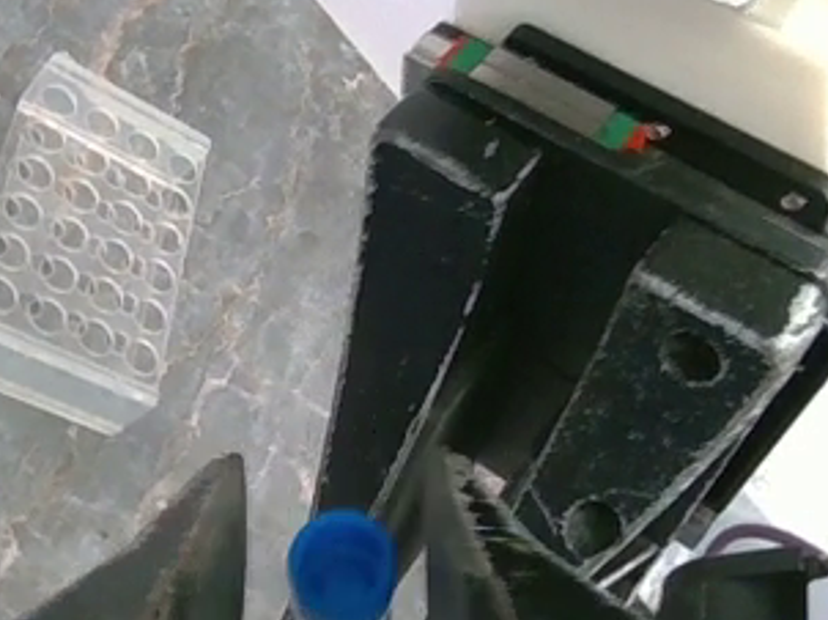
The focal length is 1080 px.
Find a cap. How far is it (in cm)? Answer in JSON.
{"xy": [341, 558], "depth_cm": 12.6}
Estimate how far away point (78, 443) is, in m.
0.405
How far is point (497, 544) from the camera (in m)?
0.121
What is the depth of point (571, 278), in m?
0.154
